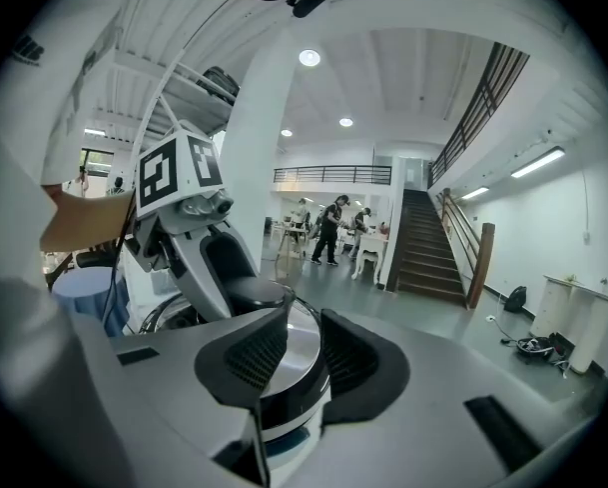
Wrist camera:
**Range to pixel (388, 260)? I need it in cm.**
210.9 centimetres

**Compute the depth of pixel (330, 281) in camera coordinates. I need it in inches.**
93.3 inches

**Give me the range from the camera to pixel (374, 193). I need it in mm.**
5345 millimetres

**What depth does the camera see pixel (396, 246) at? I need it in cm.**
201.9 centimetres

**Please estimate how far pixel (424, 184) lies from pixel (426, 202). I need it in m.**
1.707 metres

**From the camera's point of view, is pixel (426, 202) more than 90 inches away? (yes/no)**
yes

